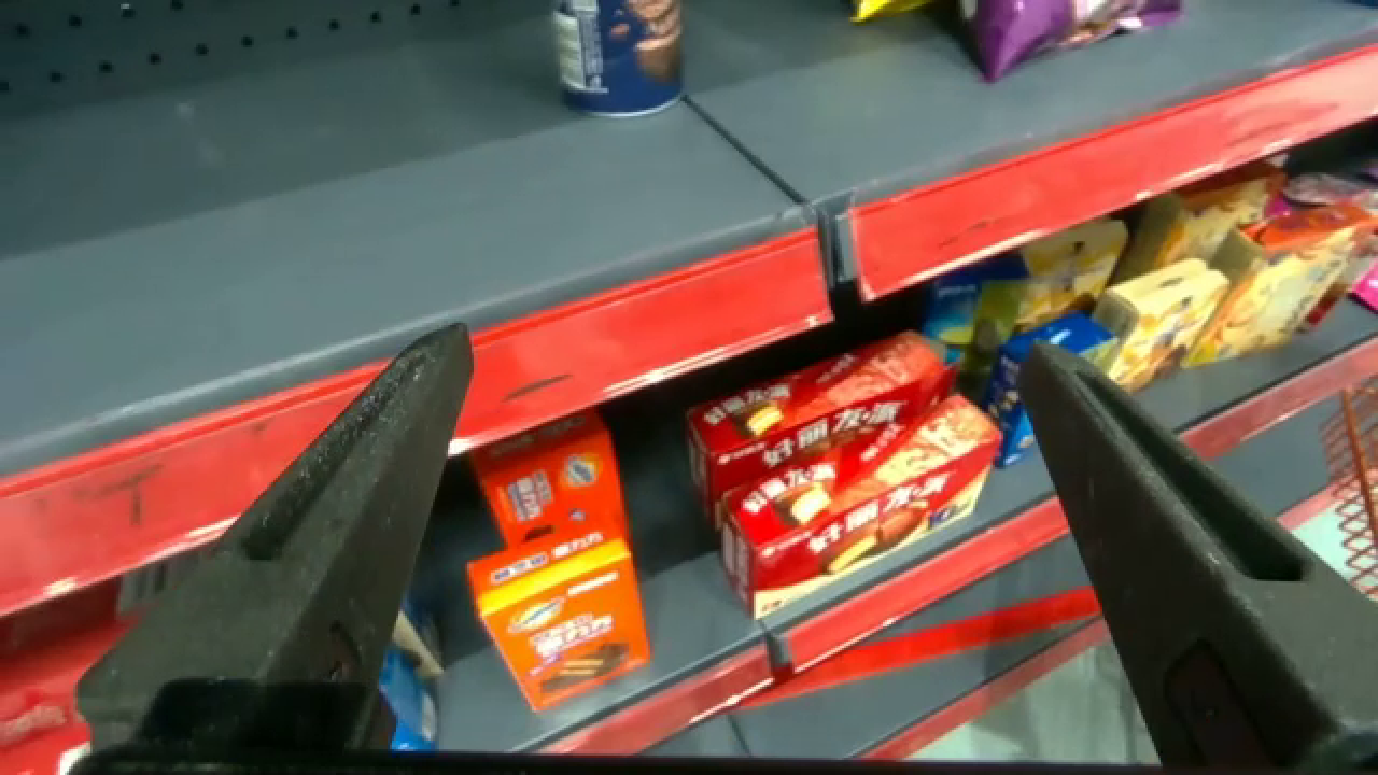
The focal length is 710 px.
Looking through the back of a transparency of this image, is the can located at (614,33) on the right or left of the red shelf lip located at (1006,203)?
=> Right
After a horizontal flip of the picture, which one should I tell a viewer is the leftmost, the red shelf lip located at (1006,203) or the can located at (614,33)?
=> The red shelf lip
If you pan a magnifier upward starting at the photo's bottom edge, which of the red shelf lip located at (1006,203) or the can located at (614,33) does it pass over first?
=> The red shelf lip
Scanning the photo bottom row first and moving up, which gets encountered earlier, the red shelf lip located at (1006,203) or the can located at (614,33)?
=> The red shelf lip
